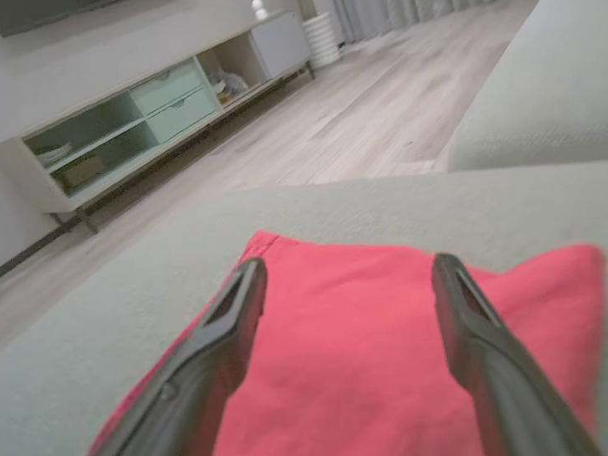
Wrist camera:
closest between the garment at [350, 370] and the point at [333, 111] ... the garment at [350, 370]
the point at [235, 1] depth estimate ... 9.5 feet
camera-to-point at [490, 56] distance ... 6.1 feet
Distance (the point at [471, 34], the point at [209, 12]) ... 5.4 feet
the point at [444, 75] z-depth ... 6.2 feet
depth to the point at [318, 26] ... 10.2 feet
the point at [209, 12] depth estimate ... 9.0 feet
